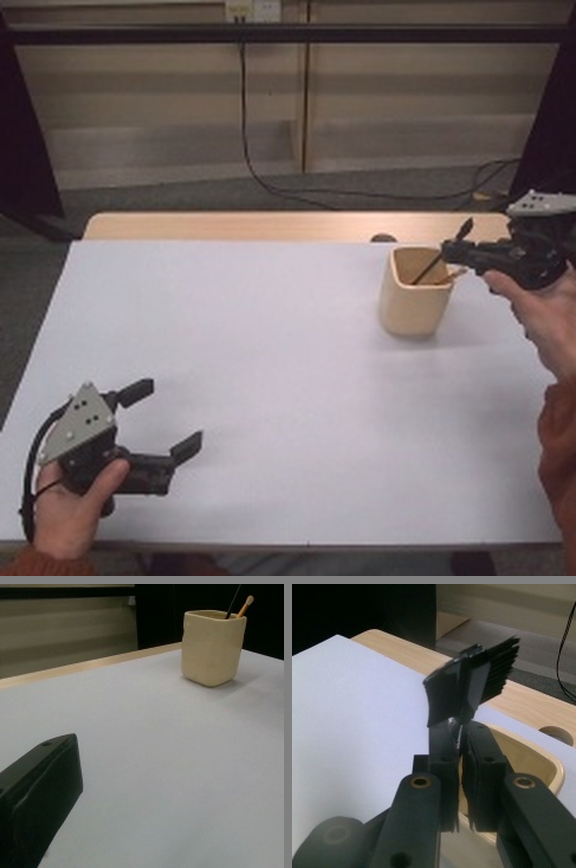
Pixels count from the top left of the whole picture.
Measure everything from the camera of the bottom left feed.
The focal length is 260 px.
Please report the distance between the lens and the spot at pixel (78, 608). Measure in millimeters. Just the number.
1537

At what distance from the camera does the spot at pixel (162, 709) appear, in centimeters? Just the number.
36.0

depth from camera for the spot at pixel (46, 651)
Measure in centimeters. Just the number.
152.8

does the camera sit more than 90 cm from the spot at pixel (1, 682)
no

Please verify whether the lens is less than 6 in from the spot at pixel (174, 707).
no

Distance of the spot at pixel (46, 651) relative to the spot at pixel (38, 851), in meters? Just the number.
1.608

